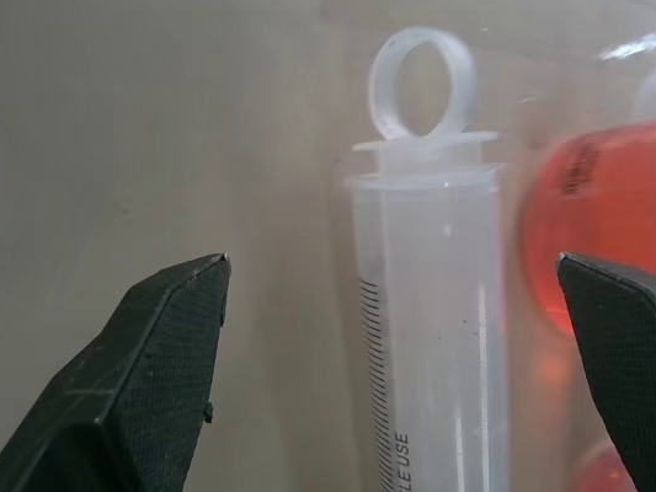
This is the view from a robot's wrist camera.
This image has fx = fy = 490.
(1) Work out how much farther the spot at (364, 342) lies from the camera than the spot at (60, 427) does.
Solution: Looks like 76 mm.
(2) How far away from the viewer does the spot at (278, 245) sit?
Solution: Roughly 120 mm from the viewpoint.
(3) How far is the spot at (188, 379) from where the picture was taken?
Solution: Roughly 78 mm.
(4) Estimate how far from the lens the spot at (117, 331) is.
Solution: About 70 mm.
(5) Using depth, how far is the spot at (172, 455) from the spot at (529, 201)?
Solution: About 138 mm, straight-line.
